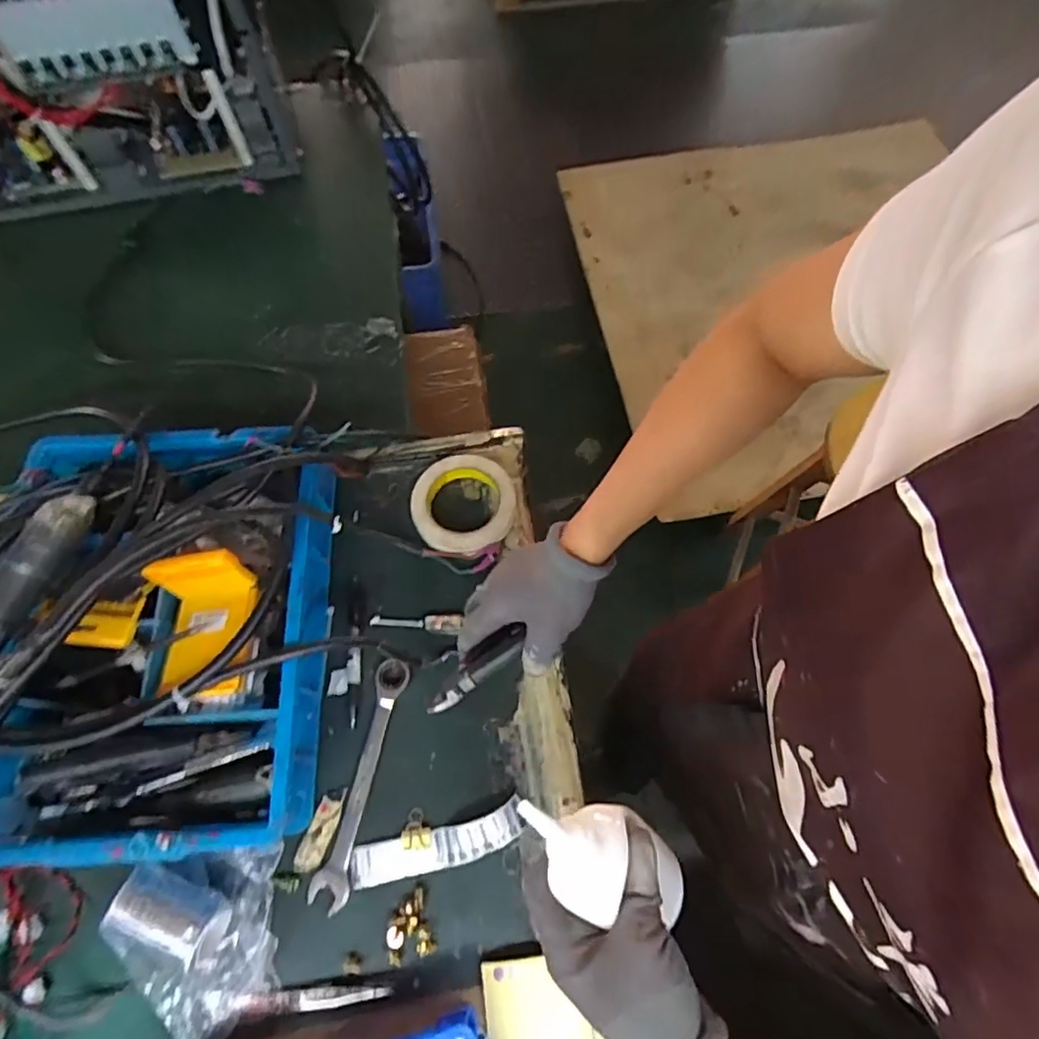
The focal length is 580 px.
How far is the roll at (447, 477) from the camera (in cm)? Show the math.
Opposite edges: (409, 505), (517, 505)
Real span across the line of sight ≈ 11.4 cm
Span in pixels = 517 - 409 = 108 px
Depth = focal length · real span / span in pixels = 580 · 11.4 / 108 = 61.2 cm
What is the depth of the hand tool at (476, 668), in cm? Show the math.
Opposite edges: (427, 708), (525, 634)
Real span across the line of sight ≈ 9.9 cm
Span in pixels = √((525 - 427)² + (708 - 634)²) = 123 px
Depth = focal length · real span / span in pixels = 580 · 9.9 / 123 = 46.7 cm
